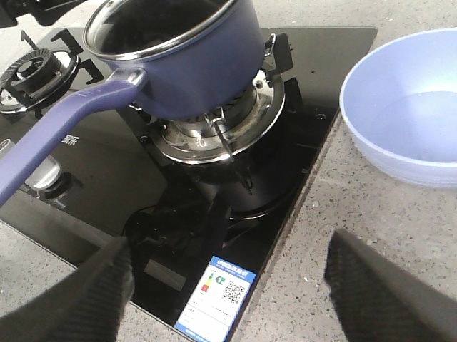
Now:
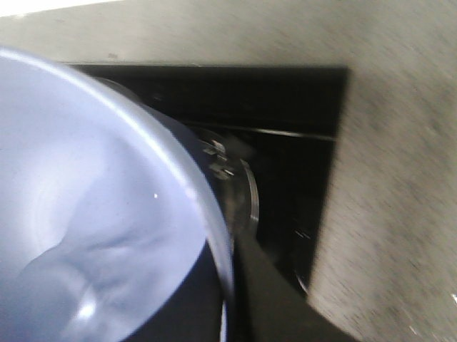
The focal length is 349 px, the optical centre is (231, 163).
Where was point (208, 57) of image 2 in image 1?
[262, 24]
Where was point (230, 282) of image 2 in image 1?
on the gripper
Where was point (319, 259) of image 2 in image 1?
[331, 137]
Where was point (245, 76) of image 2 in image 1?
[291, 33]
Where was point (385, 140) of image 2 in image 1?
hidden
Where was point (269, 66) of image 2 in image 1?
[312, 28]
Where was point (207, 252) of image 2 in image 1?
on the gripper
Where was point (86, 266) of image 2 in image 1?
out of view
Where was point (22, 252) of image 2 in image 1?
out of view
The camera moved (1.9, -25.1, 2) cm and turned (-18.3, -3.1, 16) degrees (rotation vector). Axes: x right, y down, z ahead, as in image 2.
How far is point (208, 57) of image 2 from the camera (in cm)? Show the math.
In image 1: (262, 24)
Lens distortion: small
With the camera's turn undone = (262, 24) rotated by (18.3, 3.1, -16) degrees = (224, -137)
Shift in y = -137 - 57 = -194 px
Pixels from centre = -137 - 163 = -300 px
Depth = (focal length * move down - pixels from centre * move ahead) / shift = (349 * (-25.1) - (-300) * 2) / (-194) = (-8759.9 - (-600)) / (-194) = -8159.9 / (-194) = 42.1 cm
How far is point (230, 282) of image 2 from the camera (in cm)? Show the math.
In image 1: it moves with the camera, so can't triangulate
Depth by eye ~ 9.2 cm
